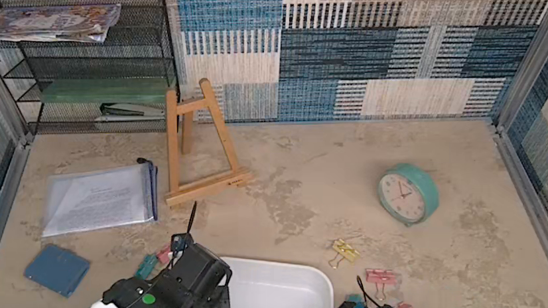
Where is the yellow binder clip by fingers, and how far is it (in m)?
(349, 253), 0.983 m
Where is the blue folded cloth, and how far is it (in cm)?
(58, 270), 97.2 cm
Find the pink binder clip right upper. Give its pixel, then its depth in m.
(381, 278), 0.934 m
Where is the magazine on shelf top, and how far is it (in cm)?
(48, 23), 87.9 cm
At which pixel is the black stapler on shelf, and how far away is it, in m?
(107, 109), 1.126 m
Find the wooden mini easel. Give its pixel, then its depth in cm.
(176, 192), 104.6 cm
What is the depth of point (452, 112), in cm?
125.2
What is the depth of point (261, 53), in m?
1.118
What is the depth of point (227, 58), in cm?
112.2
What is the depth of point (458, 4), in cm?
103.2
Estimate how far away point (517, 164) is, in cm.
120.1
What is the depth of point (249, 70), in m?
1.143
